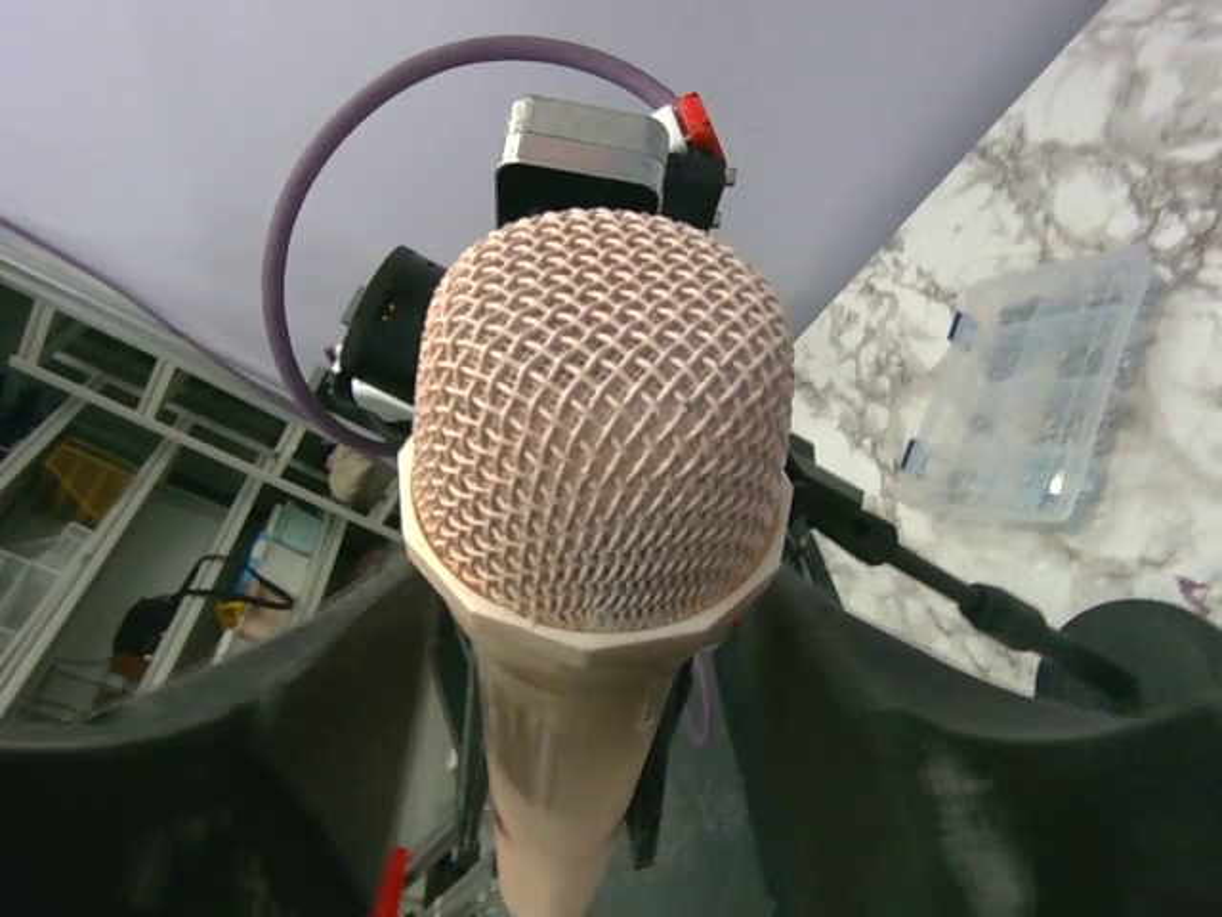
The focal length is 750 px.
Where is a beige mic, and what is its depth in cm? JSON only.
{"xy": [596, 486], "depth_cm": 8.0}
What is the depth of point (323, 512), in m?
2.837
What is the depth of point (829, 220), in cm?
84.3
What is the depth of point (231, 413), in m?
2.686
